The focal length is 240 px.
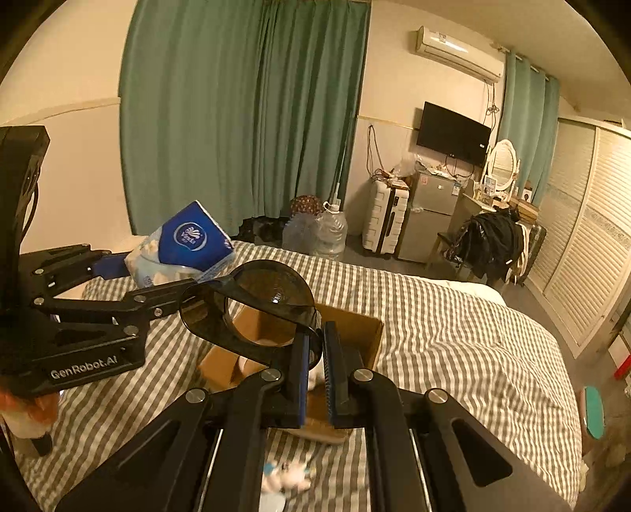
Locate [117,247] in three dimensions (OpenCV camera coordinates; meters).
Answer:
(-0.737, -0.062, 0.682)

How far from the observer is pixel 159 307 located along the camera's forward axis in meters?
0.11

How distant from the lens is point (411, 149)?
1.91m

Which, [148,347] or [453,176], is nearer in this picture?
[148,347]

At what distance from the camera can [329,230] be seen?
1.73 meters

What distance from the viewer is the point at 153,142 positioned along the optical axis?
808mm

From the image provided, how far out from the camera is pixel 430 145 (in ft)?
6.03

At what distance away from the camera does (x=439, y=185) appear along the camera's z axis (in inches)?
67.31

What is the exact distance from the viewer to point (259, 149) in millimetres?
2047

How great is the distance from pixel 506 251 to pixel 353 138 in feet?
5.18

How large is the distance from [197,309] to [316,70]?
2.38 meters

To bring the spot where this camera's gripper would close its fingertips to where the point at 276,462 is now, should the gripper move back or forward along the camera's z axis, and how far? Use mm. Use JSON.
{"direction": "forward", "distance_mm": 120}

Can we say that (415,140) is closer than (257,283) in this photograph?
No

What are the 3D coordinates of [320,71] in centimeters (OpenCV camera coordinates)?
(4.6, -173.8, 168.8)

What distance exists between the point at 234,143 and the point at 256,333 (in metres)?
1.71

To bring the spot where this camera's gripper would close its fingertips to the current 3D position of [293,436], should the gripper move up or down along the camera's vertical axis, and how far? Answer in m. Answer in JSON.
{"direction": "down", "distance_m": 0.226}

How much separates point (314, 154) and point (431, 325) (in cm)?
208.7

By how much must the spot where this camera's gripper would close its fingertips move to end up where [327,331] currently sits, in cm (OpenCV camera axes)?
(0.5, -0.5, -1.8)

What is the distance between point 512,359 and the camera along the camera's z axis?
0.36 m

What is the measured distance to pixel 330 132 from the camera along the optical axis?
2030 mm

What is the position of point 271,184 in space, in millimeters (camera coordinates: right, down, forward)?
(-430, -791, 2297)

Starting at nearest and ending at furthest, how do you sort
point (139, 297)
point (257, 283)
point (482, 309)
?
1. point (139, 297)
2. point (257, 283)
3. point (482, 309)

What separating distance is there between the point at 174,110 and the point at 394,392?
1.34 meters

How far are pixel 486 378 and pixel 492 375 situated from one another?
19 millimetres

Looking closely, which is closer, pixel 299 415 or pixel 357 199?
pixel 299 415

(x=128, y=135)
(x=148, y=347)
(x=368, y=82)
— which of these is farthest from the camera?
(x=368, y=82)

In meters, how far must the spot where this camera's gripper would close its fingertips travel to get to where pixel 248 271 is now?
0.05
